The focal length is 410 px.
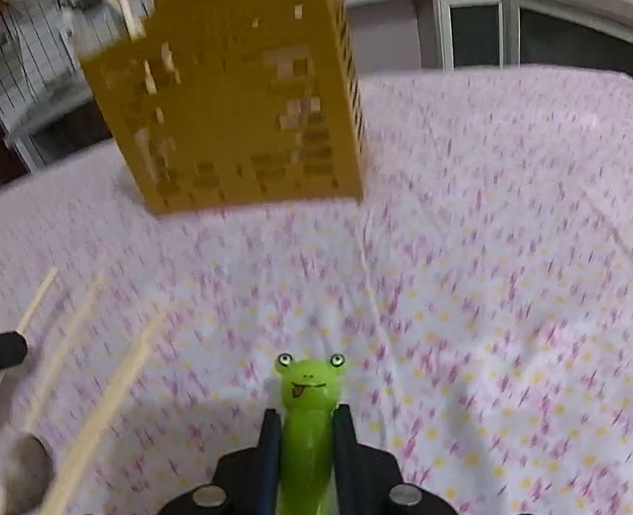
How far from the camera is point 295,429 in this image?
103 millimetres

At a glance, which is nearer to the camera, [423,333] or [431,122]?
[423,333]

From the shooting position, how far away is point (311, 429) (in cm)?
10.3

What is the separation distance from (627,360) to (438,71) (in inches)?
13.55

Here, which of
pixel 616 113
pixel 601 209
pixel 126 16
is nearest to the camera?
pixel 601 209

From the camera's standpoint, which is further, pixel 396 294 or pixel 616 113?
pixel 616 113

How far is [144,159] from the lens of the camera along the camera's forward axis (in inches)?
9.68

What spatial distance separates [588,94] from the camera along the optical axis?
317mm

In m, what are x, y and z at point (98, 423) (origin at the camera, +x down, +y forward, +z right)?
(0.074, 0.158, -0.102)

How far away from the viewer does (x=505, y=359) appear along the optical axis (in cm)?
14.8

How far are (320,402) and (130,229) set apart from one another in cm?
22.4

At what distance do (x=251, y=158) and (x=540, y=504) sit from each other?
0.741 feet

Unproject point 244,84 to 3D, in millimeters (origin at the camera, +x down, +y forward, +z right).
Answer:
(-95, 205, -38)

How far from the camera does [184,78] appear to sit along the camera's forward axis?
0.670 ft

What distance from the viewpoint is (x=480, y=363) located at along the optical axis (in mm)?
150

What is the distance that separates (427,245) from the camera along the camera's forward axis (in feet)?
0.667

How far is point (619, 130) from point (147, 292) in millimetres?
379

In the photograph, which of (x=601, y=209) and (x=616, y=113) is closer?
(x=601, y=209)

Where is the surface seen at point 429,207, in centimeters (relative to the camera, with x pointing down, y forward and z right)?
(-2.9, 22.5, 6.4)

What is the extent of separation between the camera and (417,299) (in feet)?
0.590

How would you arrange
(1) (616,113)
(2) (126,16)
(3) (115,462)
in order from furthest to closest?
(1) (616,113)
(2) (126,16)
(3) (115,462)

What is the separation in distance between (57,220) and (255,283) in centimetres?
23.7

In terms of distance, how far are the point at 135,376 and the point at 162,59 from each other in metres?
0.169
